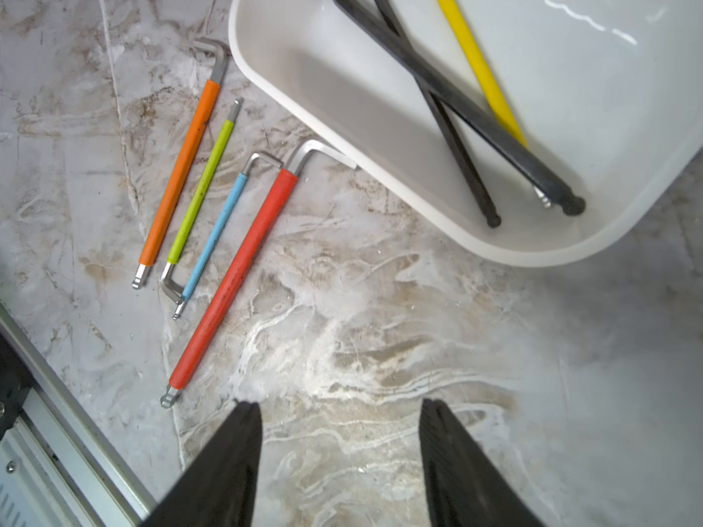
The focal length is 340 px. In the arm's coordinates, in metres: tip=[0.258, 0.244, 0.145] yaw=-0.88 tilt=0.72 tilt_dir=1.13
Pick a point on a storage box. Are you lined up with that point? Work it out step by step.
Storage box: pixel (337, 86)
Going straight down, the gripper lands at: (413, 347)
Offset right in the image ≈ -0.049 m
Offset up in the image ≈ 0.174 m
Image right, in the arm's axes = (cos(yaw), sin(yaw)) = (cos(-0.88), sin(-0.88)) = (0.637, -0.771)
Image up, in the arm's axes = (-sin(yaw), cos(yaw)) = (0.771, 0.637)
Move = offset right × image right + offset up × image up = -0.049 × (0.637, -0.771) + 0.174 × (0.771, 0.637) = (0.103, 0.149) m
Target = tip + move = (0.258, 0.244) + (0.103, 0.149) = (0.361, 0.393) m
Distance to move = √(0.103² + 0.149²) = 0.181 m
Lined up (within 0.02 m)? 0.181 ≥ 0.02, so no
